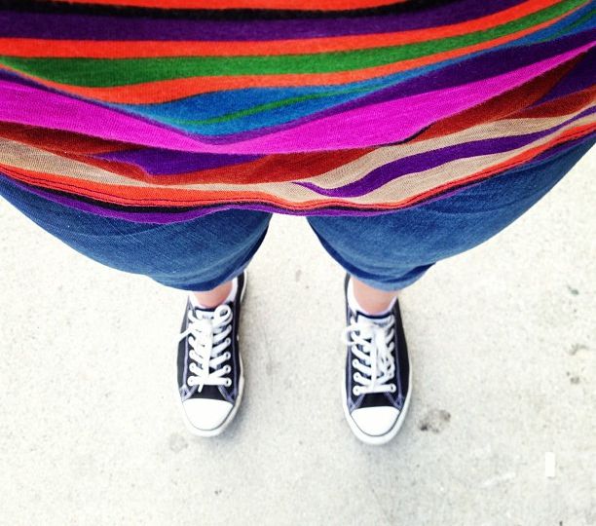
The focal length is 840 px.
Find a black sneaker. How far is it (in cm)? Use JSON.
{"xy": [376, 374], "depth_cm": 126.4}
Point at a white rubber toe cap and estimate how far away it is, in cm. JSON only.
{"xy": [206, 412], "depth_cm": 125.5}
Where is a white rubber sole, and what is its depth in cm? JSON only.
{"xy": [237, 403], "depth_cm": 127.7}
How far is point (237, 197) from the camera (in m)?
0.813
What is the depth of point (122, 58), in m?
0.661
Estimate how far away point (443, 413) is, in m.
1.275
